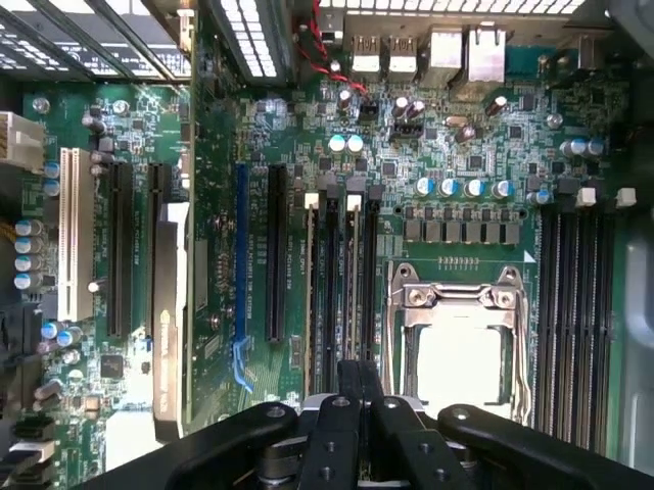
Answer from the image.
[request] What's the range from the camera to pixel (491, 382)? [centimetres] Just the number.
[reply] 20.8
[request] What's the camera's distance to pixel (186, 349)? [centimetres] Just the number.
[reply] 14.2
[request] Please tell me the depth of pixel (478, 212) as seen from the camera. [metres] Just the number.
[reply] 0.212
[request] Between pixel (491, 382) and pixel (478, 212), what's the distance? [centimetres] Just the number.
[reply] 8.9
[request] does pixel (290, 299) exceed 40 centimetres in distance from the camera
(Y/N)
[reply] N.
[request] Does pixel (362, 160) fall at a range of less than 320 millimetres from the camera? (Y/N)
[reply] Y.
